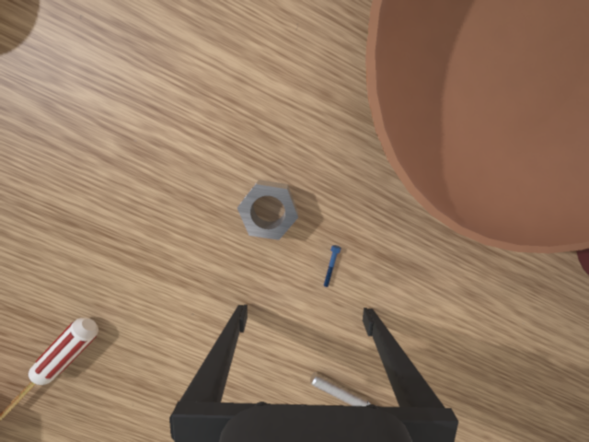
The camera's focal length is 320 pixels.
Measured from the camera, the screwdriver at (58, 355) is seventeen centimetres away.
As for pixel (492, 434) and the nut at (261, 225), the farther away is pixel (492, 434).
From where the picture was taken, pixel (125, 58) is about fifteen centimetres away.
The distance from the camera to the bolt at (332, 261) comes out to seventeen centimetres.
Measured point to point, the screwdriver at (58, 355) and the bolt at (332, 261) are sixteen centimetres apart.
